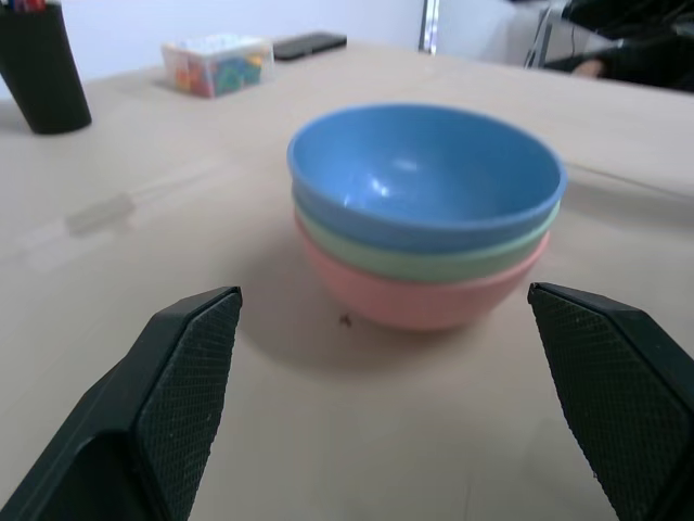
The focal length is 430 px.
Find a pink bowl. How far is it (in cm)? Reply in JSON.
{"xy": [403, 304], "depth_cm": 19.8}
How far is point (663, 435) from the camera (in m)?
0.061
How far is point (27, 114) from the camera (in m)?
0.479
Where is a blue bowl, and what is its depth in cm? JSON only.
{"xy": [406, 178], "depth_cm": 29.0}
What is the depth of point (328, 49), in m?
0.790
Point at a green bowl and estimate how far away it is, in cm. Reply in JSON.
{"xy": [480, 263], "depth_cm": 18.3}
